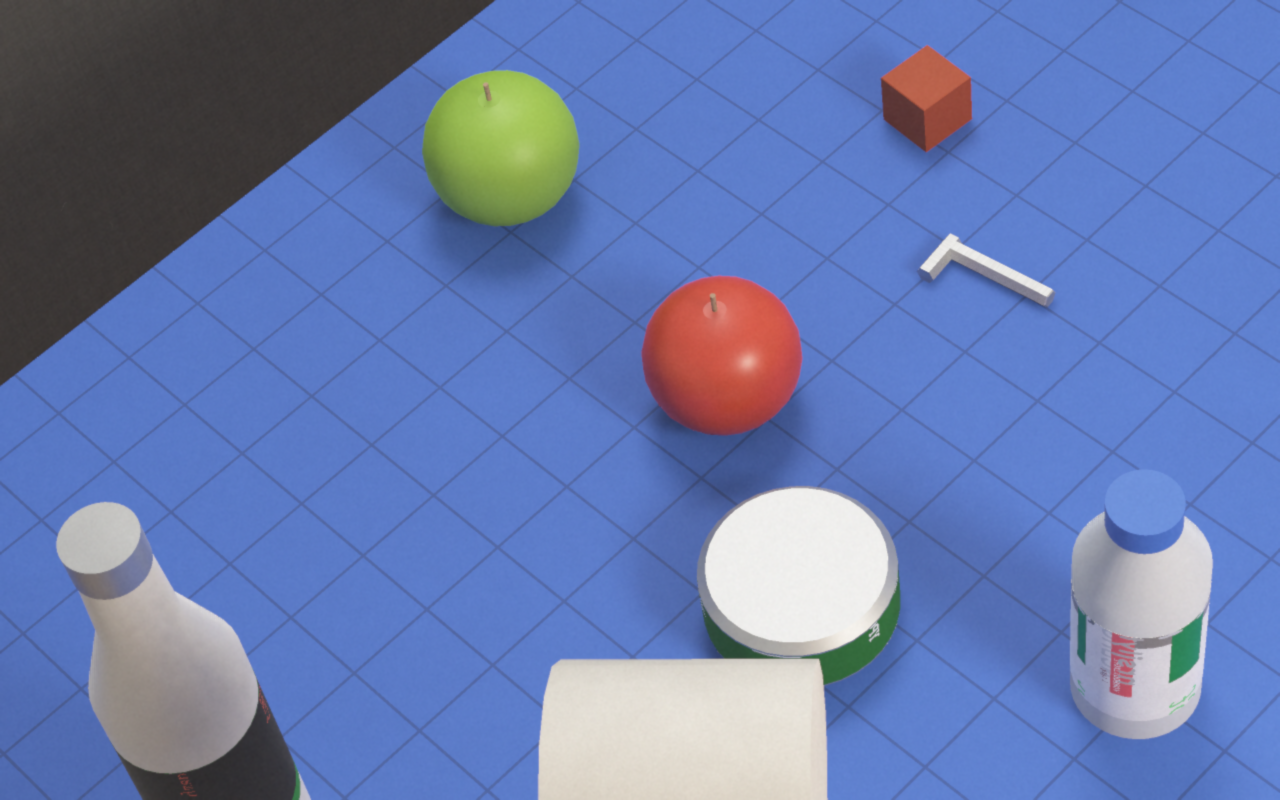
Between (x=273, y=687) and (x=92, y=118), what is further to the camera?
(x=92, y=118)

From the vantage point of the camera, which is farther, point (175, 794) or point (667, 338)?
point (667, 338)

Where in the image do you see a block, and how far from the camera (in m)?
(926, 98), 1.303 m

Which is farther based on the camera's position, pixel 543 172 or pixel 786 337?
pixel 543 172

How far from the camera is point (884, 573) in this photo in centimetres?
114.3

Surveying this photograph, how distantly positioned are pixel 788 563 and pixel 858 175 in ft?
0.815

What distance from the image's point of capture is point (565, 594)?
3.927 ft

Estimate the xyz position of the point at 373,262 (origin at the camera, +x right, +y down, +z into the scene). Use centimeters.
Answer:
(-12.9, -6.7, 132.4)

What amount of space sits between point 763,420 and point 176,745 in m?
0.323

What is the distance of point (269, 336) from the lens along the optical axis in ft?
4.277

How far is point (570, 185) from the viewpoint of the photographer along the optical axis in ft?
4.390

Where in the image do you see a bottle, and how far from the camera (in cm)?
[1139,609], 104.7 cm

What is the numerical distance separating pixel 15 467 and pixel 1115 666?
0.522 m

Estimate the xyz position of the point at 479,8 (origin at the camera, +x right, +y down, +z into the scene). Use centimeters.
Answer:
(-11.7, -28.6, 199.7)

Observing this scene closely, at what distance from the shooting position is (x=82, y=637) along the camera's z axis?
3.982 feet

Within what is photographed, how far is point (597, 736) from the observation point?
78.3 cm

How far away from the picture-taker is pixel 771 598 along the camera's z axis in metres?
1.142

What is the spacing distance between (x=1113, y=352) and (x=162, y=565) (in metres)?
0.440

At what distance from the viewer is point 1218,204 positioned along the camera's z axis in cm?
128.4
